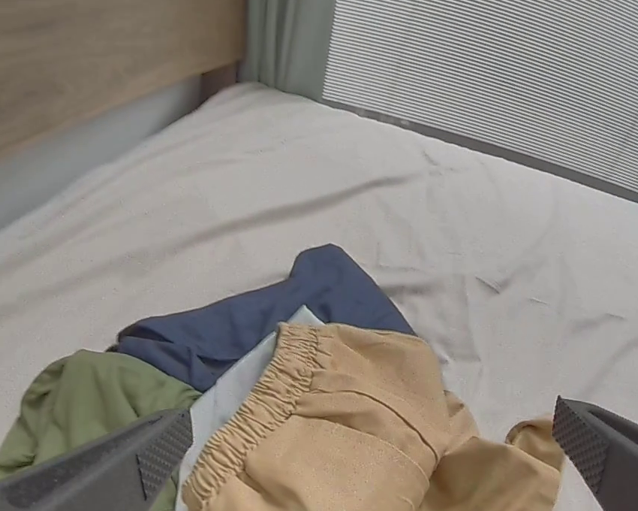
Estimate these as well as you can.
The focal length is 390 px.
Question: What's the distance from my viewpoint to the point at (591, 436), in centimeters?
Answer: That's 7.4cm.

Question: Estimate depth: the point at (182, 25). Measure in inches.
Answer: Depth: 30.4in.

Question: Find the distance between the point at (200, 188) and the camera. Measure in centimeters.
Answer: It's roughly 64.7cm from the lens.

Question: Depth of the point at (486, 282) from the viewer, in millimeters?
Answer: 578mm, roughly.

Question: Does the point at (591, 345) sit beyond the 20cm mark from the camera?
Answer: Yes.

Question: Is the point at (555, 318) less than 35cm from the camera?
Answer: No.

